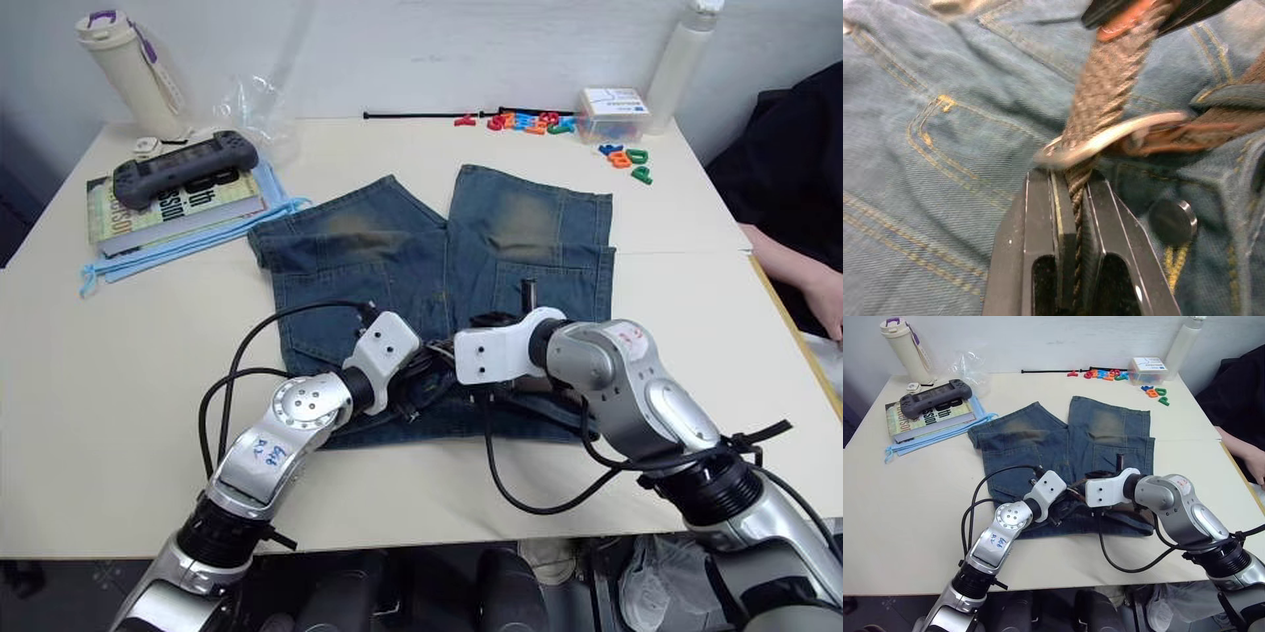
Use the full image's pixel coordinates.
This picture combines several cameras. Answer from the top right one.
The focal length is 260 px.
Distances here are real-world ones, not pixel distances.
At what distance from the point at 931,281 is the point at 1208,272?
9.6 cm

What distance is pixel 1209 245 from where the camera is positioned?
7.5 centimetres

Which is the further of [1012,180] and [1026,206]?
[1012,180]

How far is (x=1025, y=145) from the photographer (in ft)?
0.438

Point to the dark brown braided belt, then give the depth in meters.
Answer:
[1108, 85], 0.074 meters

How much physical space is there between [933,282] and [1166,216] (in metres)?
0.089

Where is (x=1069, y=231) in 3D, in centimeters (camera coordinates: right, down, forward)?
(0.4, 1.8, 6.2)

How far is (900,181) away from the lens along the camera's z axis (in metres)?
0.130

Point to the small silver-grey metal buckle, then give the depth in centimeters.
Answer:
(1108, 137), 7.1 centimeters

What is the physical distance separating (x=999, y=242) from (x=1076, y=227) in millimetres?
21

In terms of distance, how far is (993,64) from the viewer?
0.186 metres

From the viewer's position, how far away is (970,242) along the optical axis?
105mm

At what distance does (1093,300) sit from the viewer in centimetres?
6.4

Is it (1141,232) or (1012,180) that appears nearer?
(1141,232)

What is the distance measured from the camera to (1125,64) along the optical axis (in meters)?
0.073

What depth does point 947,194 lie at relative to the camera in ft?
0.394

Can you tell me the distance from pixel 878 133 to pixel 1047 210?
140 mm

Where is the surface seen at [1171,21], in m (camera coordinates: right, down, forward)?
(0.038, -0.043, 0.080)

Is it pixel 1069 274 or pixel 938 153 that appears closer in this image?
pixel 1069 274
